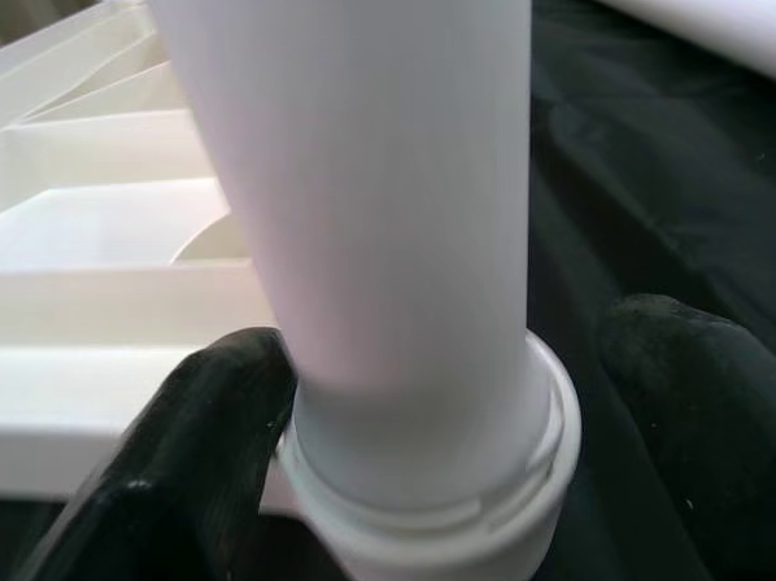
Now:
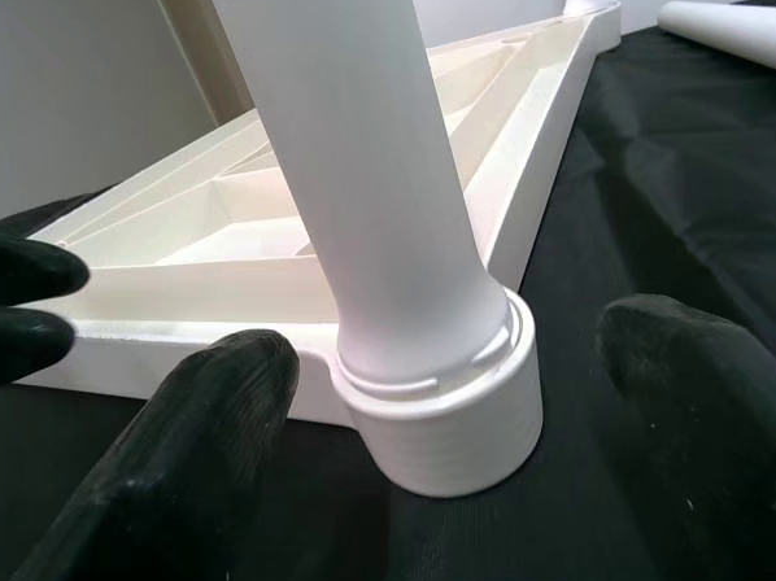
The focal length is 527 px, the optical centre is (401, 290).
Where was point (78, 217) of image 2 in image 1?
out of view
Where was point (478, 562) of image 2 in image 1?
out of view
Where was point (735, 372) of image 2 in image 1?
on the gripper
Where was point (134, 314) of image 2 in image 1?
out of view
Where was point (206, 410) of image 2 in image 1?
on the gripper
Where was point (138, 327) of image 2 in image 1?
out of view
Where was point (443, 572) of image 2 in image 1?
out of view
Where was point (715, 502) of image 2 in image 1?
on the gripper
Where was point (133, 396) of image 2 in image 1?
out of view
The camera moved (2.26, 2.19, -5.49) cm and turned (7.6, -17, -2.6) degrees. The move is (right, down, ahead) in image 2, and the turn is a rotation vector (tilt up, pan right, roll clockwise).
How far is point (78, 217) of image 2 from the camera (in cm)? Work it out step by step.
In image 1: out of view, so can't triangulate
Depth by eye ≈ 29.9 cm
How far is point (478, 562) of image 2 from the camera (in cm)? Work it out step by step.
In image 1: out of view, so can't triangulate
Depth by eye ≈ 11.2 cm
